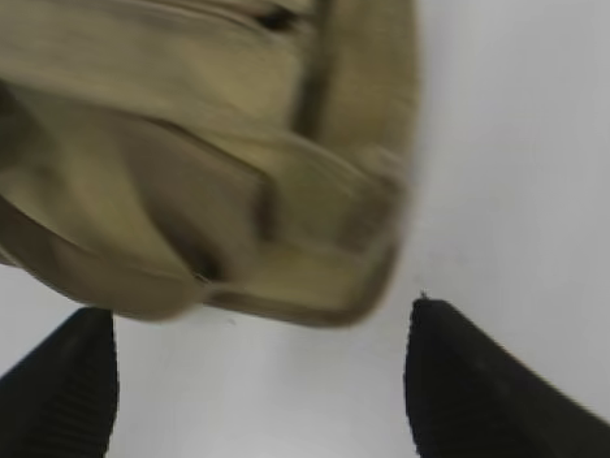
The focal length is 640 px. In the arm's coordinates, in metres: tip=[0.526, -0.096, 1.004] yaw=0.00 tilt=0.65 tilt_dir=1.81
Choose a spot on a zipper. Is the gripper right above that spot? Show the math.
Zipper: pixel (260, 14)
Spot straight below the gripper: (330, 354)
Gap right in the image ≈ -0.010 m
Gap up in the image ≈ 0.110 m
Image right, in the arm's axes = (cos(yaw), sin(yaw)) = (cos(0.00), sin(0.00)) = (1.000, 0.000)
Image up, in the arm's axes = (-sin(yaw), cos(yaw)) = (0.000, 1.000)
Move = gap right × image right + gap up × image up = -0.010 × (1.000, 0.000) + 0.110 × (0.000, 1.000) = (-0.010, 0.110) m
New position = tip + move = (0.526, -0.096) + (-0.010, 0.110) = (0.516, 0.014) m
Distance to move = √((-0.010)² + 0.110²) = 0.110 m
Lined up (within 0.02 m)? 0.110 ≥ 0.02, so no
